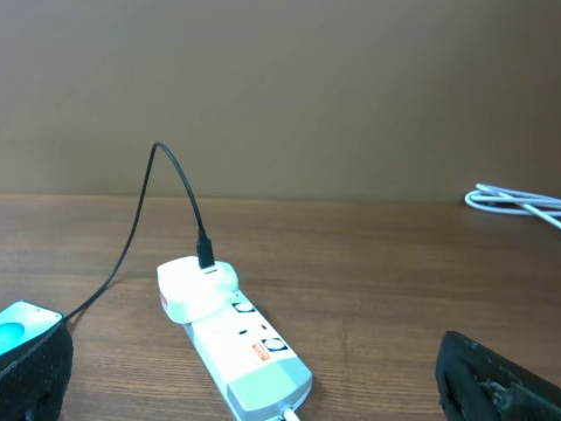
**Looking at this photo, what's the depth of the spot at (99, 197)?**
About 635 millimeters

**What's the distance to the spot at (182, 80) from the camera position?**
About 563 millimeters

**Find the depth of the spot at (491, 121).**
About 593 millimeters

